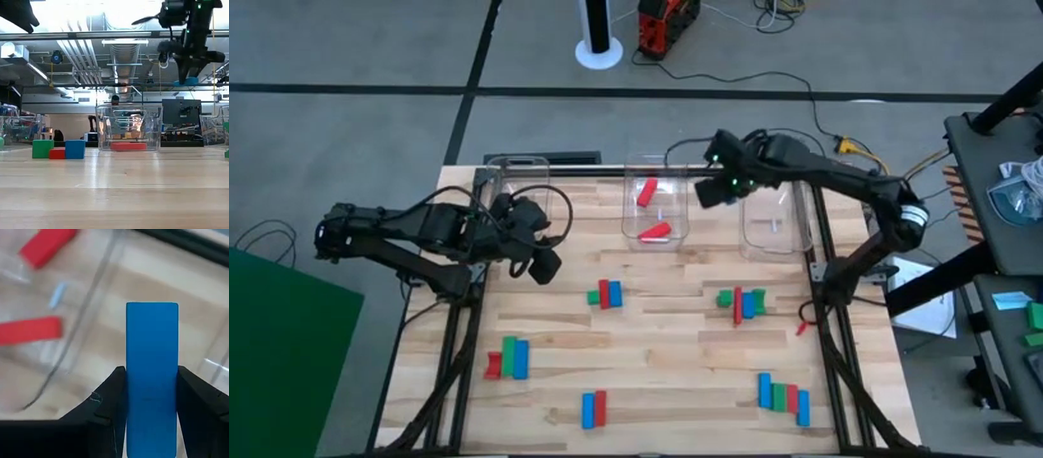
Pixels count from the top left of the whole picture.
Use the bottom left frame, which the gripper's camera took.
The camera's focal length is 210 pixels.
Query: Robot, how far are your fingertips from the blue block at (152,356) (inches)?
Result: 0.8
